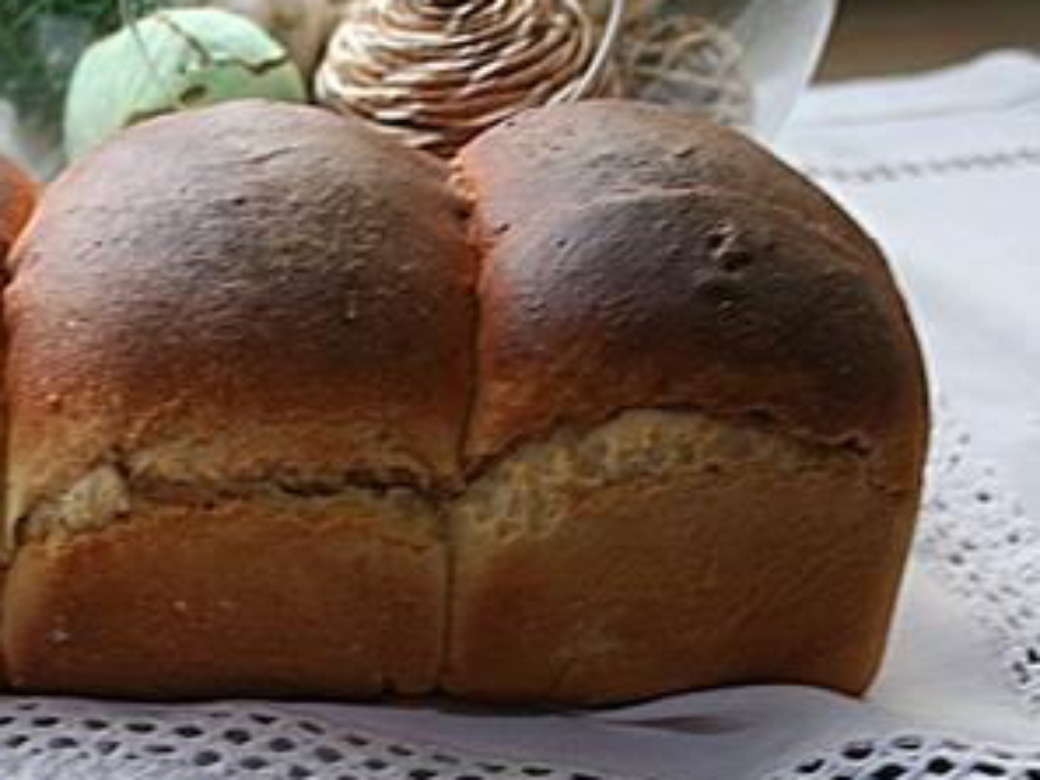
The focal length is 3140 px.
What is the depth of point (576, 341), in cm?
59.0
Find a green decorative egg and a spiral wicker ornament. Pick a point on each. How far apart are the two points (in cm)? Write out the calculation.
Green decorative egg: at (173, 71), depth ≈ 75.1 cm
Spiral wicker ornament: at (456, 54), depth ≈ 71.9 cm
Gap across the image ≈ 6.6 cm
Depth gap = 75.1 - 71.9 = 3.2 cm
Straight-line distance = √(gap across the image² + depth gap²) = √(6.6² + 3.2²) = 7.3 cm
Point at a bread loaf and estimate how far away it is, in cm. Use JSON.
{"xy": [274, 417], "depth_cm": 58.9}
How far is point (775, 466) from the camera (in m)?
0.591
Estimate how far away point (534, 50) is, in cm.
71.8
